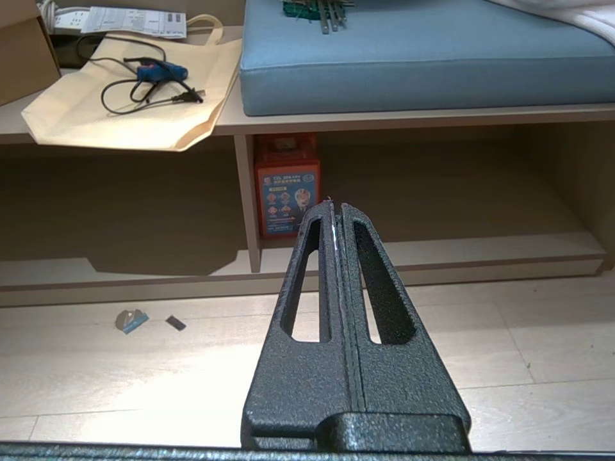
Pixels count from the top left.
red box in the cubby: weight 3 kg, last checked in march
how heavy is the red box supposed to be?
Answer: 3 kg
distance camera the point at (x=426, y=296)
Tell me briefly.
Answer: Roughly 93.5 cm from the viewpoint.
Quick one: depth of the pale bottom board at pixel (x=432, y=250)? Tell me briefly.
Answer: Roughly 94.4 cm from the viewpoint.
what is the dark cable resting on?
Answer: it's resting on the cream tote bag on top of the bench.
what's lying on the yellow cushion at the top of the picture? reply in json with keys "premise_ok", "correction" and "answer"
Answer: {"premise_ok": false, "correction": "the cushion is blue, not yellow", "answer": "a green item with some metallic pieces, partly cut off at the top, and some pale fabric at the right"}
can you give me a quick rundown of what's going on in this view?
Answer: a black gripper points toward a low wooden bench with open cubbies, one of which holds a red box. on top of the bench there's a blue cushion and a cream tote bag with a dark cable and a blue item lying on it. a couple of small objects are sitting on the pale wood floor in front.
